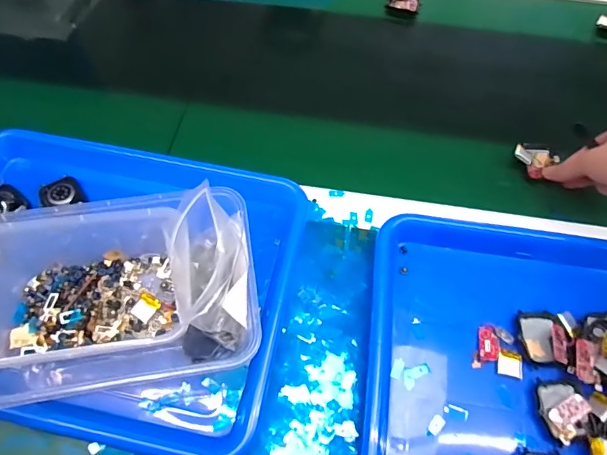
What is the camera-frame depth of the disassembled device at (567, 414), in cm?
32.6
